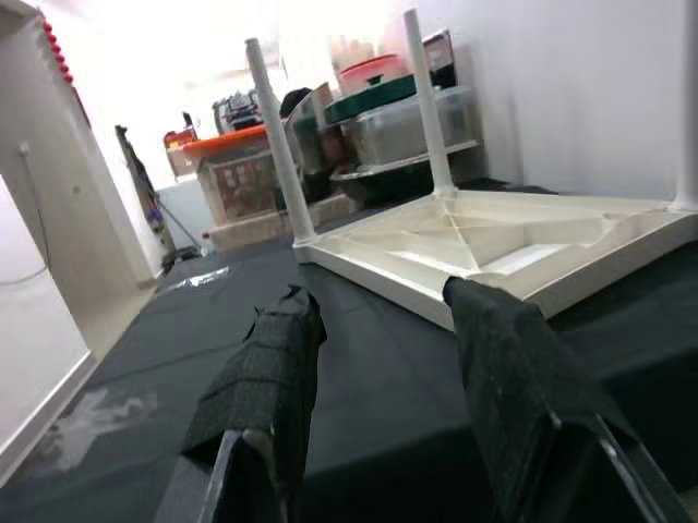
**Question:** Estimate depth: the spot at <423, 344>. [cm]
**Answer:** Depth: 44.8 cm.

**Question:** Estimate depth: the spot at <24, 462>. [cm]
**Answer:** Depth: 41.6 cm.

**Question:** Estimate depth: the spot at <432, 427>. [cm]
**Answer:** Depth: 33.2 cm.

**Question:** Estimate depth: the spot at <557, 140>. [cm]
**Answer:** Depth: 82.3 cm.

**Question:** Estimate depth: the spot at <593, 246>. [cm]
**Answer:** Depth: 51.5 cm.

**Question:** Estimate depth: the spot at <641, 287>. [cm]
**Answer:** Depth: 45.5 cm.

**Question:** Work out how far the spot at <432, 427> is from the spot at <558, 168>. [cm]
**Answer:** Around 67.5 cm.

